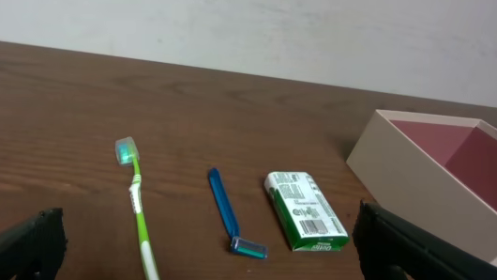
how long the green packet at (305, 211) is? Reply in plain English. From one end to the other, the green packet at (305, 211) is roughly 0.086 m.
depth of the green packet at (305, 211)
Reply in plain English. In this image, the depth of the green packet at (305, 211) is roughly 0.303 m.
